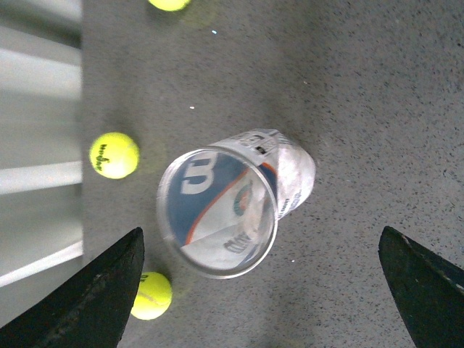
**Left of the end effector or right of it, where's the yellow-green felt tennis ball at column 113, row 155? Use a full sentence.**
Measured against the claw, the yellow-green felt tennis ball at column 113, row 155 lies left.

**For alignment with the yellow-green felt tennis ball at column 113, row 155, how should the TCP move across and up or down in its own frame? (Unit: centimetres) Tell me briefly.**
Go 17.4 centimetres left and 10.5 centimetres down.

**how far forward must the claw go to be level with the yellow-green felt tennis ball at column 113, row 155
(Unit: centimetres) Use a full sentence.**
The remaining forward travel before the fingers are even with the yellow-green felt tennis ball at column 113, row 155 is 28.9 centimetres.

